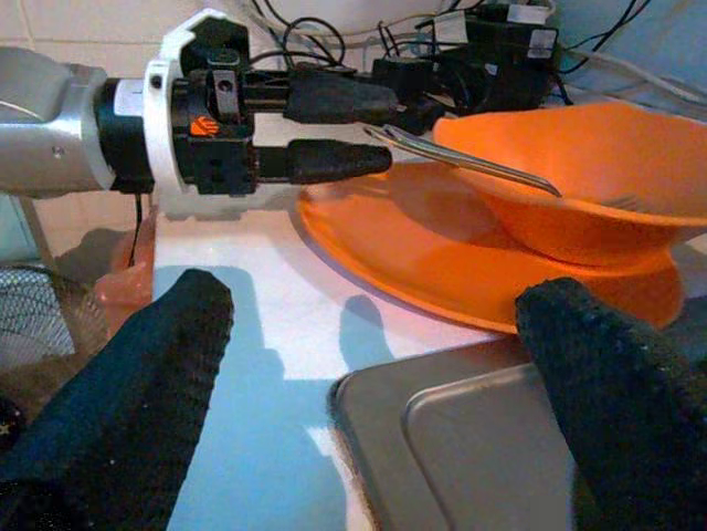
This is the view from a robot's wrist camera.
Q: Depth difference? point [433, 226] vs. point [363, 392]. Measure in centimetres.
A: Approximately 11.7 cm.
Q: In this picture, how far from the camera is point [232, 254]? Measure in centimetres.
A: Roughly 26.7 cm from the viewpoint.
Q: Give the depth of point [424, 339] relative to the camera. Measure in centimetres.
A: 20.9 cm from the camera.
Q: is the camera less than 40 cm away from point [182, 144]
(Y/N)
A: Y
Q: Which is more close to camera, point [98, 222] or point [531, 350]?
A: Going with point [531, 350].
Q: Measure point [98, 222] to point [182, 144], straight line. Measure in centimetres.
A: Estimated: 67.0 cm.
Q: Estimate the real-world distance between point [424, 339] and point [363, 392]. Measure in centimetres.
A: Just about 4.7 cm.
